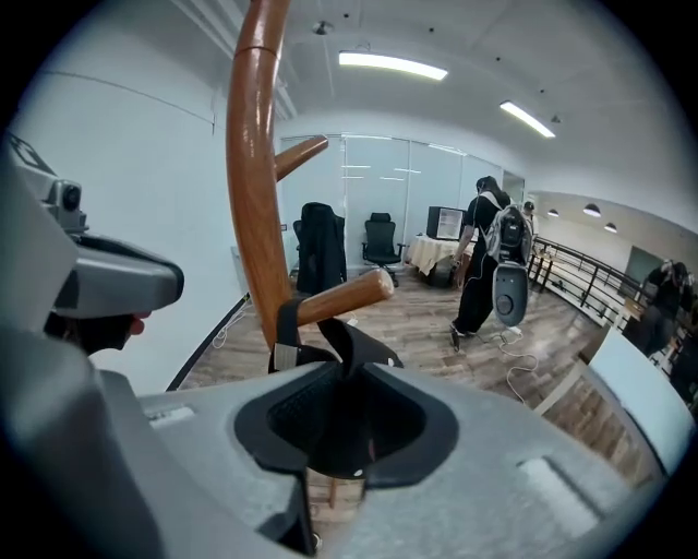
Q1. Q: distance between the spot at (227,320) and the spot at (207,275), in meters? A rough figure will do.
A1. 0.59 m

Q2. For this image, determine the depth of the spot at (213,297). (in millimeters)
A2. 1469 mm

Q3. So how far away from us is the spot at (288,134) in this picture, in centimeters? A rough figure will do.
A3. 213 cm

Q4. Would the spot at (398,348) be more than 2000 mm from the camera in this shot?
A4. no

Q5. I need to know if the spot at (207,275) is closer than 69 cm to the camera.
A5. no

